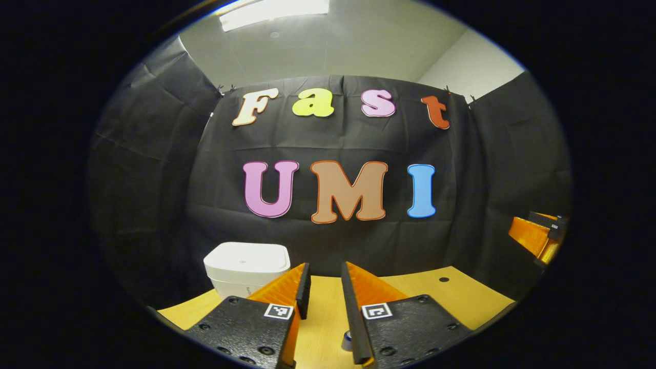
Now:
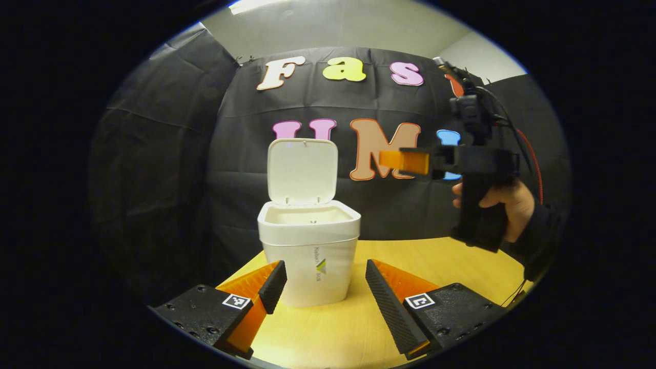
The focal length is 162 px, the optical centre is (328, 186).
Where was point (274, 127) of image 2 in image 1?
[244, 167]
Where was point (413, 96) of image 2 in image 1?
[382, 129]
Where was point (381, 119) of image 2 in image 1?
[345, 159]
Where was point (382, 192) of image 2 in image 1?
[347, 233]
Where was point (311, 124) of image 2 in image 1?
[276, 166]
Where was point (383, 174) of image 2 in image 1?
[346, 217]
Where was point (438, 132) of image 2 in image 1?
[410, 167]
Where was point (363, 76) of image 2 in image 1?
[331, 110]
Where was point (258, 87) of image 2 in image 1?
[233, 122]
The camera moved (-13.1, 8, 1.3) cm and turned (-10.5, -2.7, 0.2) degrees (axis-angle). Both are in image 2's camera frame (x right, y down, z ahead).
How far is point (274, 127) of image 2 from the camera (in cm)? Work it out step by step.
Same point in image 1: (244, 167)
Lens distortion: too large to triangulate
Estimated depth ≈ 71.0 cm
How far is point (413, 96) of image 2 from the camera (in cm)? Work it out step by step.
Same point in image 1: (382, 129)
Lens distortion: too large to triangulate
Estimated depth ≈ 59.3 cm
